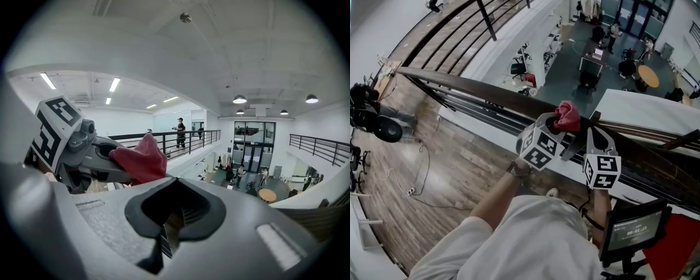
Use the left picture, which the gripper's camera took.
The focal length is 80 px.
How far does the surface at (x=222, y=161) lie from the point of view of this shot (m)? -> 6.599 m
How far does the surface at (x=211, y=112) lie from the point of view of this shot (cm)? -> 473.7 cm
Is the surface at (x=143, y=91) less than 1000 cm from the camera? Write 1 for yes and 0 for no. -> 1
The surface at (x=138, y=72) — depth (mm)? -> 1237 mm
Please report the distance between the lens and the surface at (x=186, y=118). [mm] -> 5339 mm
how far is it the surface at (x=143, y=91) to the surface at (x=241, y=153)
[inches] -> 351.4 in
